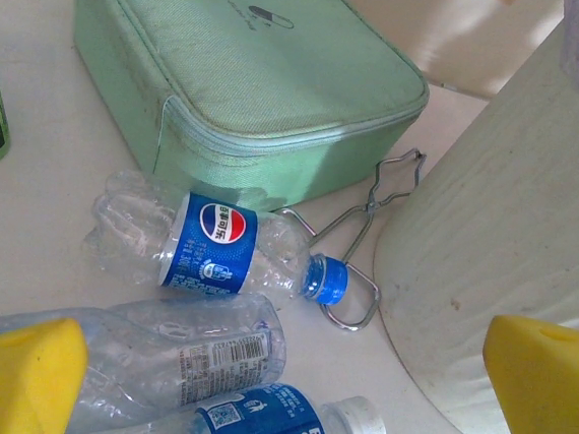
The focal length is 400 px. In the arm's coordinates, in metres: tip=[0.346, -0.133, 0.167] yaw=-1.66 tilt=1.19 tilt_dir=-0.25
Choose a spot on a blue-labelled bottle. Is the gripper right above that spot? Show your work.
Blue-labelled bottle: at (162, 235)
Spot straight below the gripper: (190, 422)
Gap right in the picture: about -0.028 m
Gap up in the picture: about 0.082 m
Picture right, in the arm's axes = (cos(yaw), sin(yaw)) = (cos(-1.66), sin(-1.66)) = (-0.089, -0.996)
Picture up, in the arm's axes = (-sin(yaw), cos(yaw)) = (0.996, -0.089)
Move = gap right * picture right + gap up * picture up = -0.028 * (-0.089, -0.996) + 0.082 * (0.996, -0.089) = (0.084, 0.021) m
Target = tip + move = (0.346, -0.133) + (0.084, 0.021) = (0.430, -0.112) m
Distance to move = sqrt(0.084^2 + 0.021^2) = 0.087 m
Lined up (within 0.02 m)? 0.087 >= 0.02, so no
